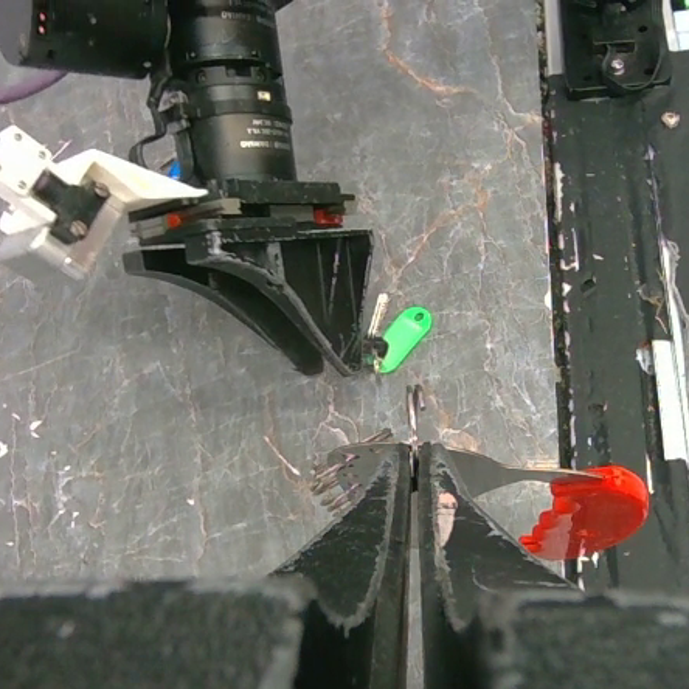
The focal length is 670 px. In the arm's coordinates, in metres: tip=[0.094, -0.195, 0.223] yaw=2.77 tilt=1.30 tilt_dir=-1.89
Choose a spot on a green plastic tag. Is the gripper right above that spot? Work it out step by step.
Green plastic tag: at (410, 326)
Going straight down, the gripper lands at: (499, 577)
Error right in the picture ≈ -0.045 m
Error up in the picture ≈ 0.146 m
Picture right, in the arm's axes = (cos(yaw), sin(yaw)) = (cos(2.77), sin(2.77)) = (-0.932, 0.363)
Picture up, in the arm's axes = (-sin(yaw), cos(yaw)) = (-0.363, -0.932)
Move = error right * picture right + error up * picture up = -0.045 * (-0.932, 0.363) + 0.146 * (-0.363, -0.932) = (-0.011, -0.152) m
Goal = tip + move = (0.094, -0.195) + (-0.011, -0.152) = (0.083, -0.347) m
Distance to move = sqrt((-0.011)^2 + (-0.152)^2) = 0.152 m
Lined up (within 0.02 m)? 0.152 >= 0.02, so no
